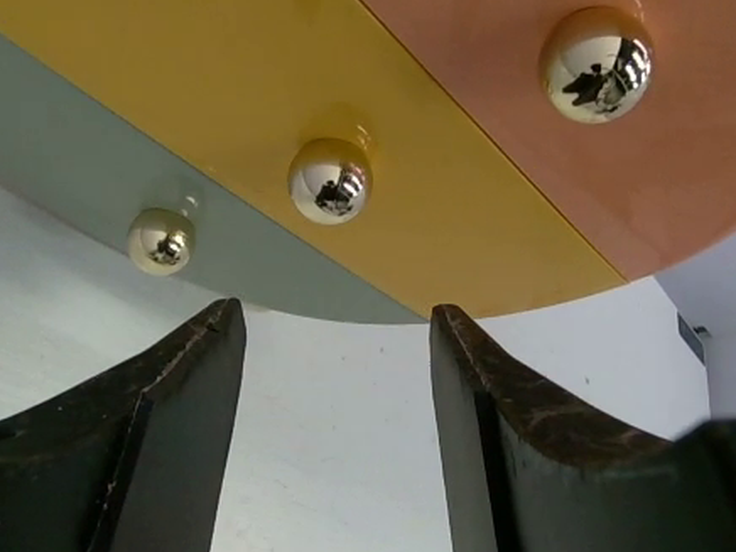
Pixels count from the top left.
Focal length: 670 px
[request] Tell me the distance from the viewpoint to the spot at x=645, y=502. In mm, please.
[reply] 45 mm
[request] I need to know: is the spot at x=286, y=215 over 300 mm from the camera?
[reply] nope
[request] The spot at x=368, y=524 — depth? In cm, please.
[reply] 35.8 cm
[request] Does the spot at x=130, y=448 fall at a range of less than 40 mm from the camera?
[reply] nope
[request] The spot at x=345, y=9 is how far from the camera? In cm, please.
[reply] 13.8 cm
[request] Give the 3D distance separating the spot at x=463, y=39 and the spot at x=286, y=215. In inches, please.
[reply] 3.6 in
